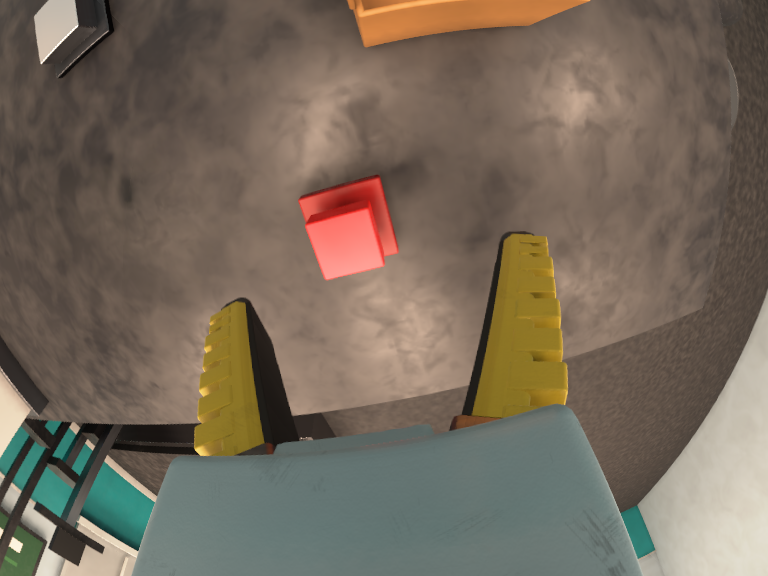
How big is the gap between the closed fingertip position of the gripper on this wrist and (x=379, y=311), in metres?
0.197

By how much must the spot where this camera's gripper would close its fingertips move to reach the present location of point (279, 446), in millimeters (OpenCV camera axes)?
(-17, 29, -82)

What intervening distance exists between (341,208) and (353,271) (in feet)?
0.158

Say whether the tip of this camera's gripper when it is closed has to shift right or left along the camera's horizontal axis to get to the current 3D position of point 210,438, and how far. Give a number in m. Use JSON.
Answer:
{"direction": "left", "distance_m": 0.040}

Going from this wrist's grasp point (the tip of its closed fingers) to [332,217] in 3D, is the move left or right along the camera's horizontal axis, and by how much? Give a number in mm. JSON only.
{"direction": "left", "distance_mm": 33}

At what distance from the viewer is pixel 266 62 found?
21.3 cm

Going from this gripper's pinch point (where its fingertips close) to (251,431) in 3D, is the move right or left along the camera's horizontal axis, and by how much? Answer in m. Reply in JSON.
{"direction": "left", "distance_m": 0.029}

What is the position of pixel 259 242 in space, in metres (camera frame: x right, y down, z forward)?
(-0.116, -0.042, 0.294)

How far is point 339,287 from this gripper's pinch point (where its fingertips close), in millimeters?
185

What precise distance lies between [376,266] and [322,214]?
0.184ft

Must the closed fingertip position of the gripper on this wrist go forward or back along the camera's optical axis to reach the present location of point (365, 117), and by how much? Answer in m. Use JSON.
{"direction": "forward", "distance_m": 0.101}

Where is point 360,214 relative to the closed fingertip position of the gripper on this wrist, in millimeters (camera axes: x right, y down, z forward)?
(-13, -54, 88)

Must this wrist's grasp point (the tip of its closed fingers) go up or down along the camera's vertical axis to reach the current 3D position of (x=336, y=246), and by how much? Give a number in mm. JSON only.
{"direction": "up", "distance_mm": 33}

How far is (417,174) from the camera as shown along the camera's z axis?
267 millimetres

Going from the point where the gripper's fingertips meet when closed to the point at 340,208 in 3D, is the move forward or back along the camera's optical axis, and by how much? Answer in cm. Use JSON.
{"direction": "forward", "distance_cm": 10.1}

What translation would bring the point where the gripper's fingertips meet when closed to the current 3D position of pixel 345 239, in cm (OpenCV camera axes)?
(-2.4, -3.7, 9.7)

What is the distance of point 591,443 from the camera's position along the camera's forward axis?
2133mm

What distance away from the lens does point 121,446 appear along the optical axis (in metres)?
1.685

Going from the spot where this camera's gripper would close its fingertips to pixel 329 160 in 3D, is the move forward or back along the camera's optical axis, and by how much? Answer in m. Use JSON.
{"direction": "forward", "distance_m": 0.119}

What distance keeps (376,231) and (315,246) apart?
0.046 m
